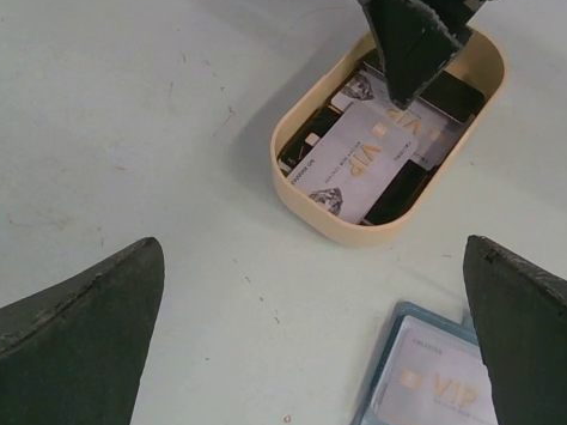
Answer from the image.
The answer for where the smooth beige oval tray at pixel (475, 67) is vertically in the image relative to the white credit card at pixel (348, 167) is up.
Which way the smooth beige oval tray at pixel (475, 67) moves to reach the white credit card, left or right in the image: left.
